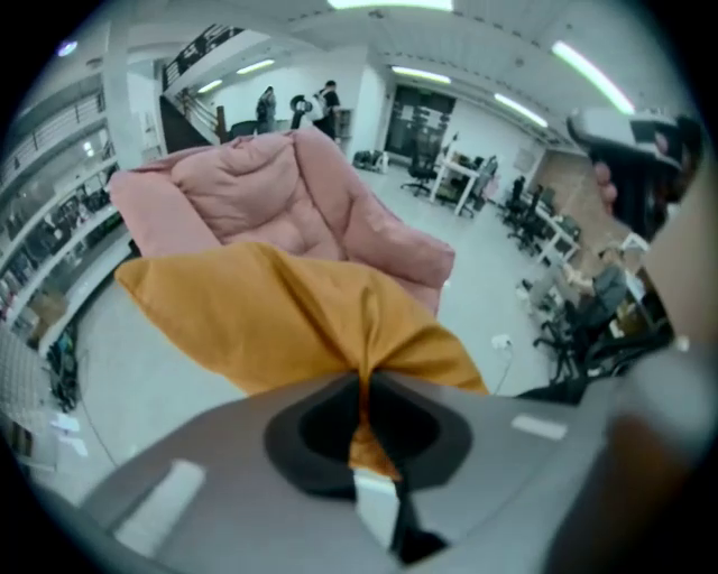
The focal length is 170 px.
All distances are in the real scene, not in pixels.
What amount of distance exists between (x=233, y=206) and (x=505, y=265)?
2689 mm

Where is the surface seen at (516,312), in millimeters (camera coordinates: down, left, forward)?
(235, -1526, 1313)

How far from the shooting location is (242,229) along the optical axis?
13.35 inches

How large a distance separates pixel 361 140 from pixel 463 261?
3.750 meters

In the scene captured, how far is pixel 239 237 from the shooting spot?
1.088 ft

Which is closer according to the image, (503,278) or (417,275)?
(417,275)

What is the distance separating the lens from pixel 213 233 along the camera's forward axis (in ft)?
0.920

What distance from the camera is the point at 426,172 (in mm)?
2483

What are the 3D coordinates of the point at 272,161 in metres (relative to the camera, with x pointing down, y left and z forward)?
(-0.336, 0.237, 0.355)

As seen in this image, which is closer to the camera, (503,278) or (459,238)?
(503,278)

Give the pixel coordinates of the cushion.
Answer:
(259, 326)

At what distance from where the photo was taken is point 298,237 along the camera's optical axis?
0.485 metres

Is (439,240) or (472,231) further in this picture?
(472,231)

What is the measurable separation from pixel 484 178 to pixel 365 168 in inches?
98.77

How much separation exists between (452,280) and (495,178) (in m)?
2.266

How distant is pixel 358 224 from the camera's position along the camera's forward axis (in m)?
0.573

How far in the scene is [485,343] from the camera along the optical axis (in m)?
1.045

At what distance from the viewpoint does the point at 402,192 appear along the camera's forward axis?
2.724 m
